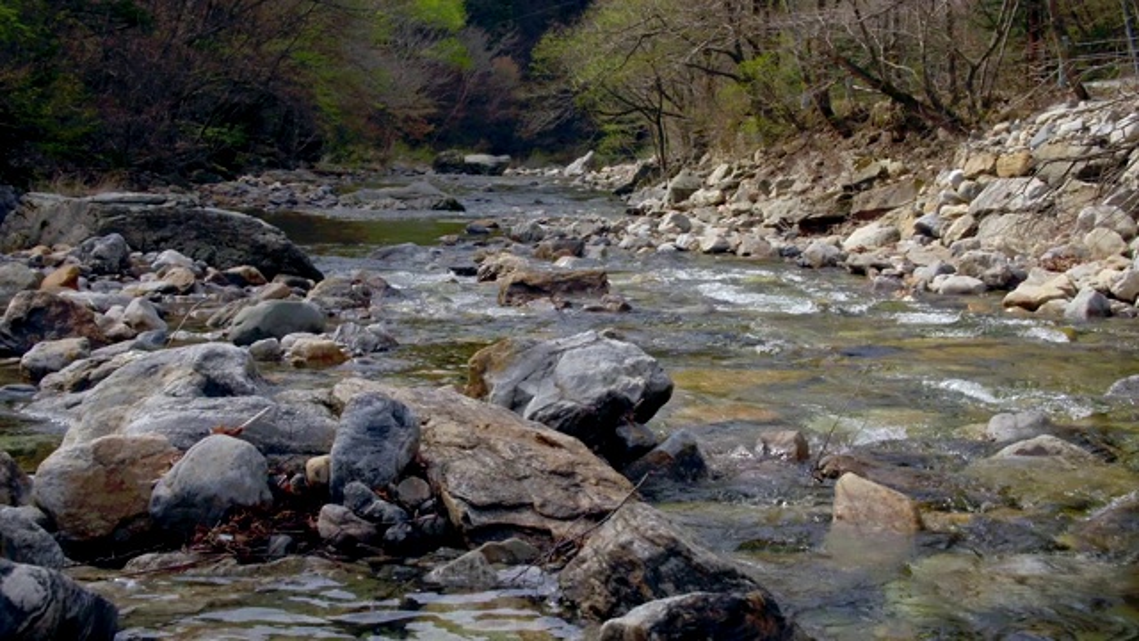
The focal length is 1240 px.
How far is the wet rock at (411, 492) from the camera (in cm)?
477.7
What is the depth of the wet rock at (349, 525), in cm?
449.2
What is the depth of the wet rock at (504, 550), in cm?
434.8
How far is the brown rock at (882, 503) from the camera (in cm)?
482.8
